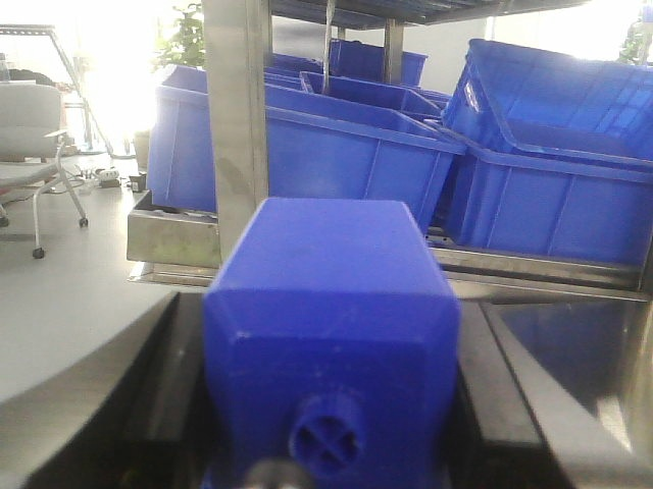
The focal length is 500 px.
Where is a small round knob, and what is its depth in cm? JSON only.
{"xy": [328, 438], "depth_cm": 7.9}
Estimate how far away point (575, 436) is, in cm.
7.0
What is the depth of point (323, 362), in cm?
7.8
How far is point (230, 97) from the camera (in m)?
0.554
